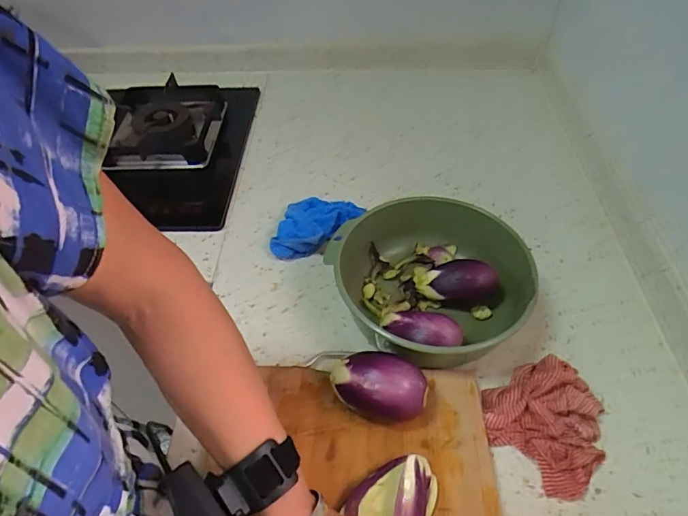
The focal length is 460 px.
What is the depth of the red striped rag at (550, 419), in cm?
47.9
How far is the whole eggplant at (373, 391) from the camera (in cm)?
47.8
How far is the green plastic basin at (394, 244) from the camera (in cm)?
57.0
